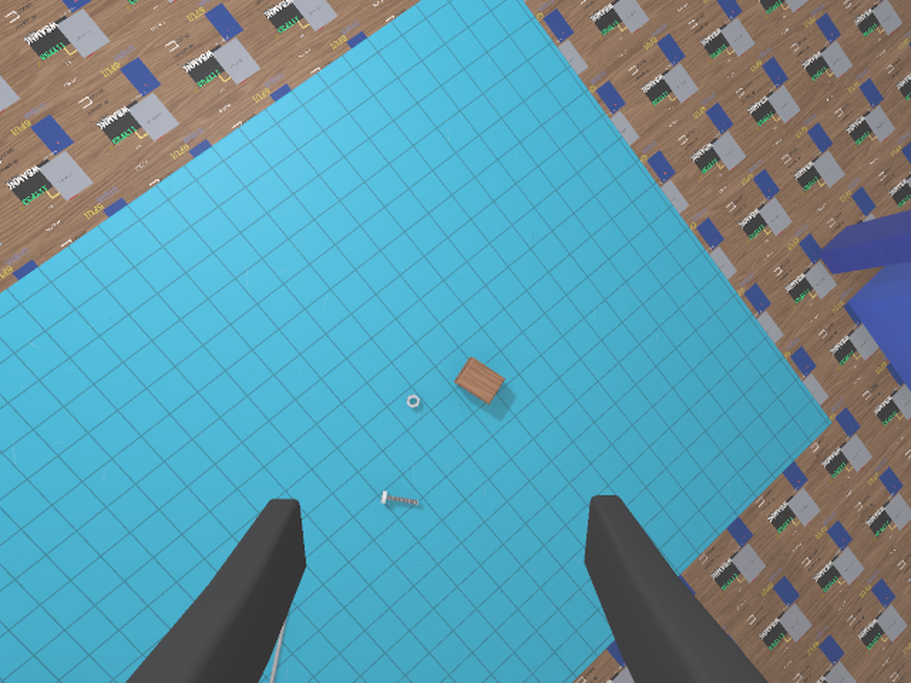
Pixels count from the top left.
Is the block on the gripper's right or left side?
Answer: right
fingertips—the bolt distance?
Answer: 27.7 cm
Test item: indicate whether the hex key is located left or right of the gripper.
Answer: left
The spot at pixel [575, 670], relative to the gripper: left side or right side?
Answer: right
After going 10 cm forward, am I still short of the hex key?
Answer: yes
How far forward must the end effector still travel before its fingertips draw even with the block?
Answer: 25.3 cm
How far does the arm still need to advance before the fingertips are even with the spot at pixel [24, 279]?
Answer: 25.0 cm
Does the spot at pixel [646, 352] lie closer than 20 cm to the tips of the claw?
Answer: no
